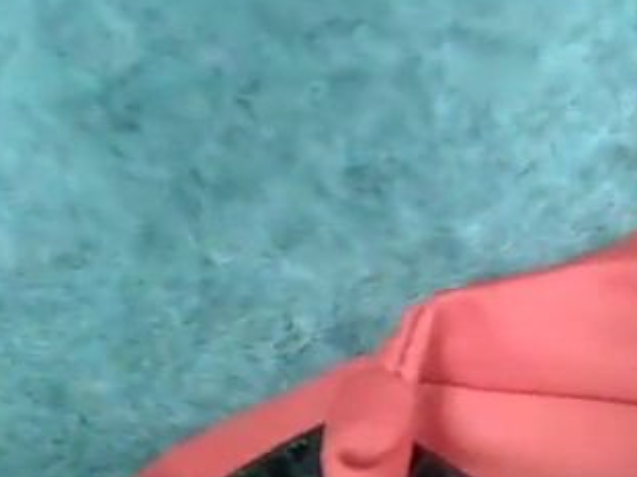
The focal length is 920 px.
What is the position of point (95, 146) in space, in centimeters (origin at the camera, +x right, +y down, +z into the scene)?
(-3.1, -1.3, 13.6)

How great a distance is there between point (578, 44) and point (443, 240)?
0.034 meters

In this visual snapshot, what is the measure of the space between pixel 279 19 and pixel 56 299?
2.08 inches

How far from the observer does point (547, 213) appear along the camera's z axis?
0.137 meters

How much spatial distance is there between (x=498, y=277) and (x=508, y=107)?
25 mm

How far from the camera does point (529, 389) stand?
134 millimetres

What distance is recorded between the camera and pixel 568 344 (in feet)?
0.431

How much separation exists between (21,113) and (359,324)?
56 millimetres

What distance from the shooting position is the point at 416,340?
13.4cm

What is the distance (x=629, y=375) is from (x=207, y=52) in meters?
0.076

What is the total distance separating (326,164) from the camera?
13.6 centimetres

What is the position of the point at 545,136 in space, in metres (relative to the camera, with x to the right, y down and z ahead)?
(0.033, -0.015, 0.134)

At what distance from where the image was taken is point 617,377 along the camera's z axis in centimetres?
13.2

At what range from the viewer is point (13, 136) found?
136 mm

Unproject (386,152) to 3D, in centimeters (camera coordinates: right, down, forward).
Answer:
(1.0, -1.2, 13.5)

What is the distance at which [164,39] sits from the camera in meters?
0.132

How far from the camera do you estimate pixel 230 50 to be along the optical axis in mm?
132

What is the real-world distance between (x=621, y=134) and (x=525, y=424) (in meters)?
0.045
